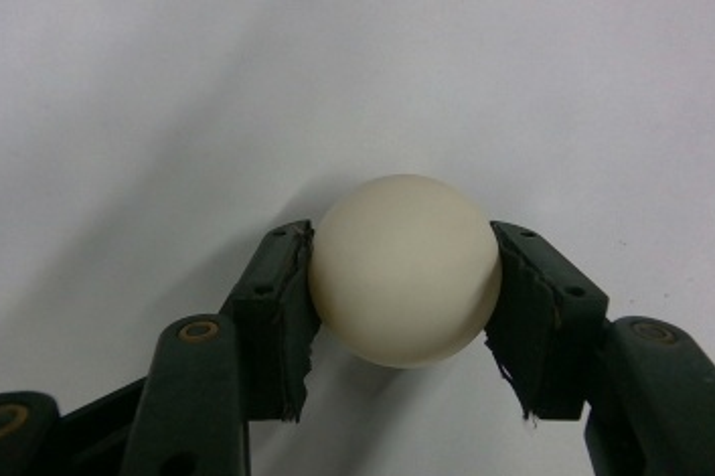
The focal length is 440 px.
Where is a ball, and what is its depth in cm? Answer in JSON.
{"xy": [404, 270], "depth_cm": 7.9}
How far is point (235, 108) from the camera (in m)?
0.11
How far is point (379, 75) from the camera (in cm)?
11.7
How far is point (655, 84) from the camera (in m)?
0.12
